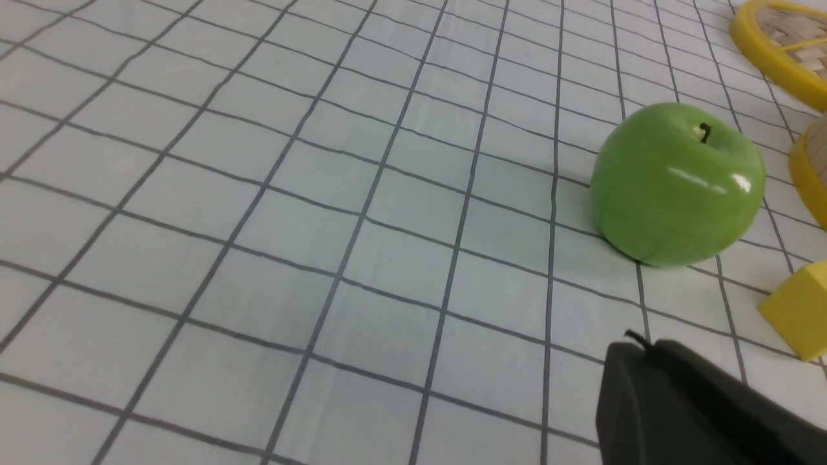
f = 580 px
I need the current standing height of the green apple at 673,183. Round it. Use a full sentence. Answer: The green apple at 673,183 stands 7 cm high.
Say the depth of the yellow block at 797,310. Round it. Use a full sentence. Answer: From the viewpoint of this photo, the yellow block at 797,310 is 29 cm away.
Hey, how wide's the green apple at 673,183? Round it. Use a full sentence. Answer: The green apple at 673,183 measures 8 cm across.
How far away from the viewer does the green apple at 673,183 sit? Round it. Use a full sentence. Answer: By my estimate, the green apple at 673,183 is 27 cm from the camera.
